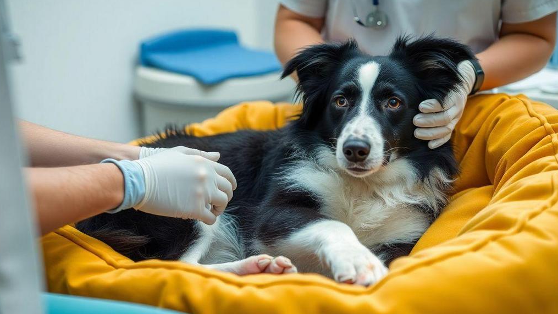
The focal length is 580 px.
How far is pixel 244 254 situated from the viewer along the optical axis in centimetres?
195

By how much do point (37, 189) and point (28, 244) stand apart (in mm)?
293

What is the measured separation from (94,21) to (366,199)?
2445mm

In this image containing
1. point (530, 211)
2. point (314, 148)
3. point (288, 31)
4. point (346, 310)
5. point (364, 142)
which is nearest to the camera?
point (346, 310)

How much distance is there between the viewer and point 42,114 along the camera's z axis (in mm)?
3426

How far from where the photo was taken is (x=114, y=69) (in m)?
3.77

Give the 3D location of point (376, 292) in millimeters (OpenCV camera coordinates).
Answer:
(199, 277, 1174)

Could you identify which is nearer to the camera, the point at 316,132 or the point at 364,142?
the point at 364,142

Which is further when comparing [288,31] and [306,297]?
[288,31]

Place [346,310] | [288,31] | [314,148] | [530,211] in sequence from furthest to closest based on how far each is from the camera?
[288,31] > [314,148] > [530,211] > [346,310]

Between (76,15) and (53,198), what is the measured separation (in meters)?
2.66

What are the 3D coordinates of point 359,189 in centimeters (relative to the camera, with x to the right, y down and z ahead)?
(27, 11, 191)

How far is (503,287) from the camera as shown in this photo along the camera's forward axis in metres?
1.19

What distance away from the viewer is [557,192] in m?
1.45

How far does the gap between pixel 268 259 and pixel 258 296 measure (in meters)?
0.35

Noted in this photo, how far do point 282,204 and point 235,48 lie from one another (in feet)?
8.01

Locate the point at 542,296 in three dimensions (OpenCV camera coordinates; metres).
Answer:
(0.55, 0.29, 1.22)

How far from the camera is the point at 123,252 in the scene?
5.75 feet

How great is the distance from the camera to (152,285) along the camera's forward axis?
130cm

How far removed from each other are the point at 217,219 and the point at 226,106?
1.53 meters

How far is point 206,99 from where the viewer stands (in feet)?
11.1

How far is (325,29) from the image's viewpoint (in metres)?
2.62
